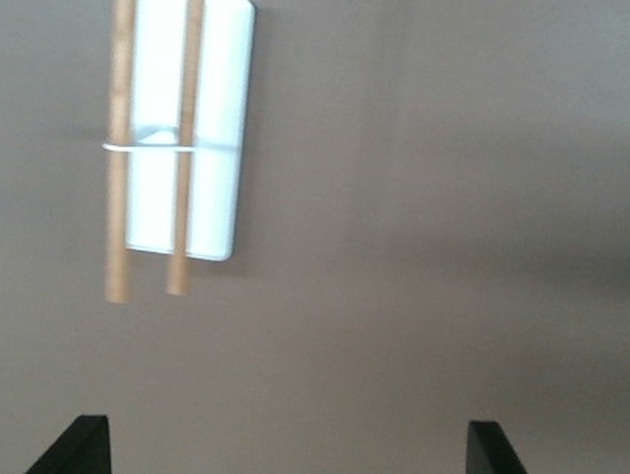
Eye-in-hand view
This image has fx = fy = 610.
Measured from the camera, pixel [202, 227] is 576 mm away.
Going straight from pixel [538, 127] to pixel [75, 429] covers 491 mm.
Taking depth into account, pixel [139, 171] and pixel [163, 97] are 72 mm apart.
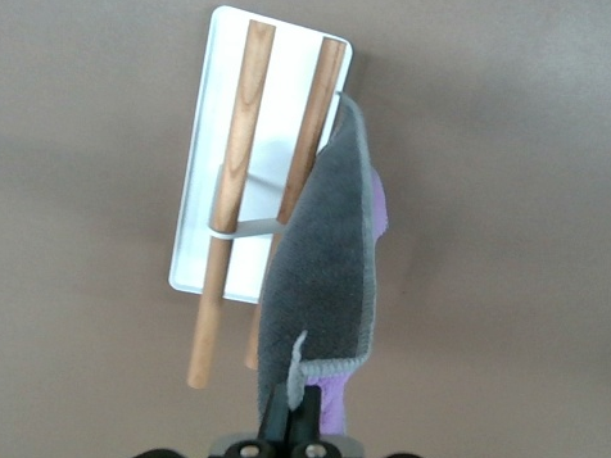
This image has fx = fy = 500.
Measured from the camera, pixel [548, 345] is 513 mm away.
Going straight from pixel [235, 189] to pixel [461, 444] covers 448 mm.
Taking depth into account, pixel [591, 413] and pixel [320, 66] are 523 mm apart.
